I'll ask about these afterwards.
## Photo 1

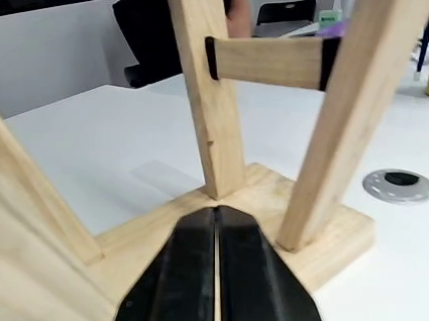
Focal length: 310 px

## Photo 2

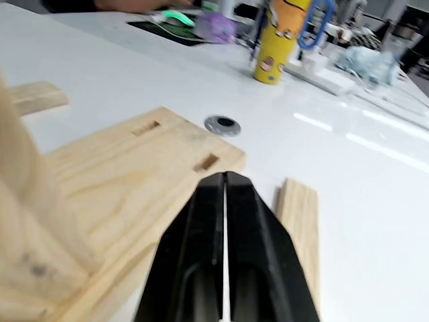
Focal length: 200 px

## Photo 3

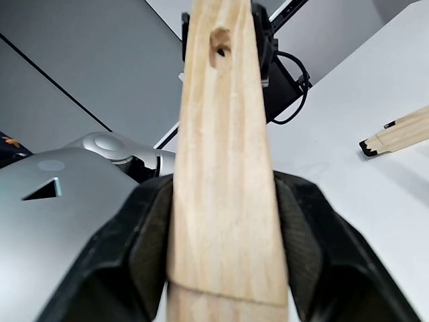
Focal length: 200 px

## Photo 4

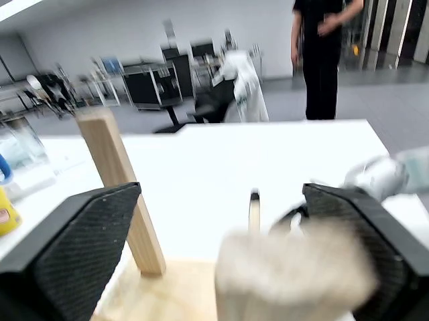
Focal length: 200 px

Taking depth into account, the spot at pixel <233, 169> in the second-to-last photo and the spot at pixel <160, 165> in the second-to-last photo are 23 cm apart.
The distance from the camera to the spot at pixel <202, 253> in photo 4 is 32 cm.
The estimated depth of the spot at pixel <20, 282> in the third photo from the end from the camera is 9 cm.
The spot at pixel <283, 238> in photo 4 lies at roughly 7 cm from the camera.
